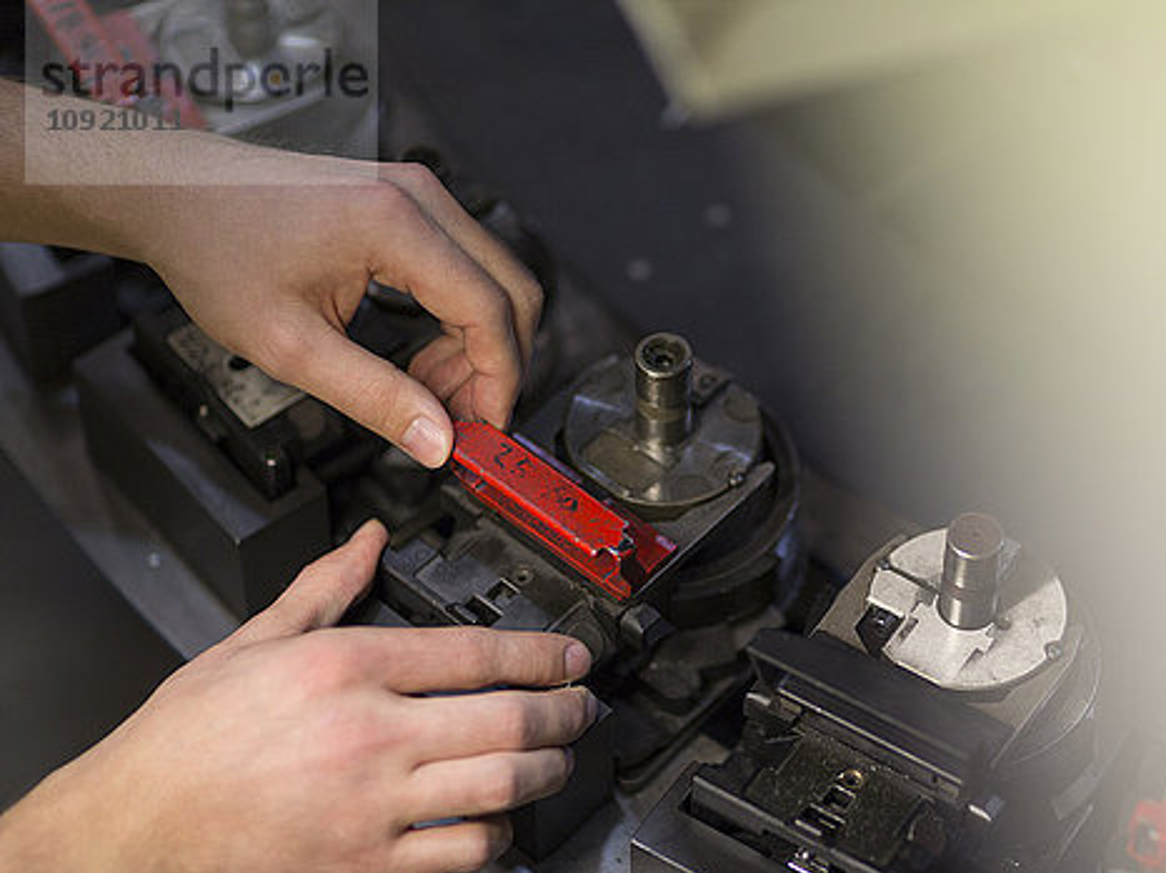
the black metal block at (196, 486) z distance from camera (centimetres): 94.8
